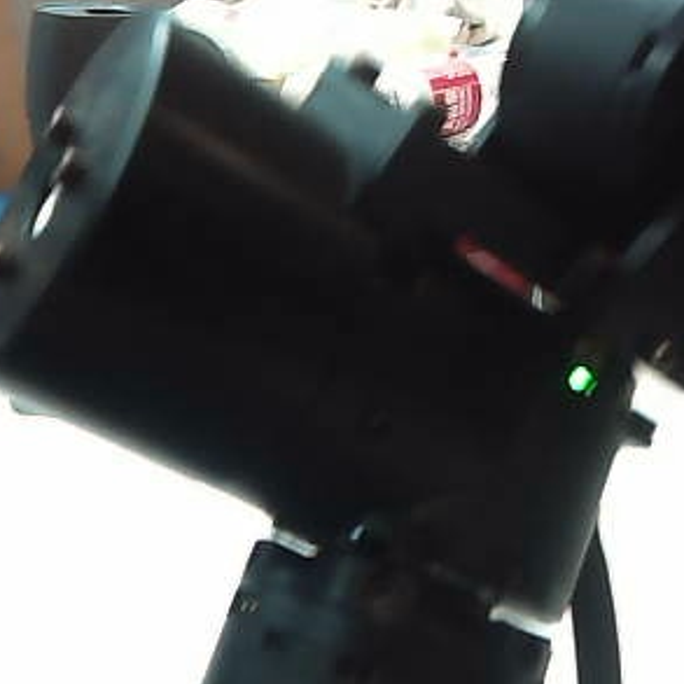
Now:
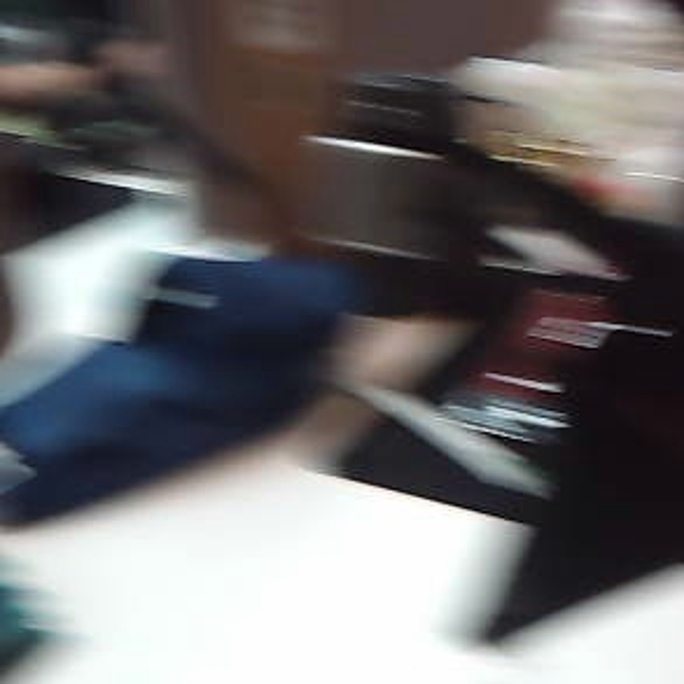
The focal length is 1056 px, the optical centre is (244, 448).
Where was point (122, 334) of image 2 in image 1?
out of view
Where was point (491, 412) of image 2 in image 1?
hidden
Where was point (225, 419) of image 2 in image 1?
out of view
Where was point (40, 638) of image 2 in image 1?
out of view
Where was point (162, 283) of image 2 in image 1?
out of view
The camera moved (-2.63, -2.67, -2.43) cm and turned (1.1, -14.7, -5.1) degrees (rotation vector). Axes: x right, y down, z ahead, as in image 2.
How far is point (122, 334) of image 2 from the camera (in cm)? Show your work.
In image 1: out of view, so can't triangulate
Estimated depth ≈ 70.3 cm
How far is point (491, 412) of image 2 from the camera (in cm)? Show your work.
In image 1: hidden, so can't triangulate
Estimated depth ≈ 70.3 cm
